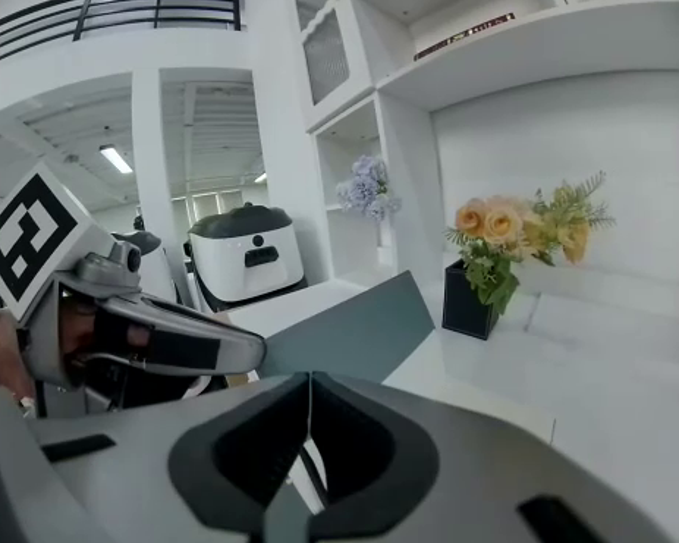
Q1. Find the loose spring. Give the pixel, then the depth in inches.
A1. I don't see a loose spring.

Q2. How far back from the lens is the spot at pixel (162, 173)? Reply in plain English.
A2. Along the camera's viewing axis, the spot at pixel (162, 173) is 47.0 inches out.

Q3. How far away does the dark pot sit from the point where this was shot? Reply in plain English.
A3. The camera's distance to the dark pot comes out to 14.2 inches.

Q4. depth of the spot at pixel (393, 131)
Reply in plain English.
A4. Seen from the camera, the spot at pixel (393, 131) lies at a depth of 18.3 inches.

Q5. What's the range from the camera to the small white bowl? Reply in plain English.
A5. No small white bowl in view, so I can't say.

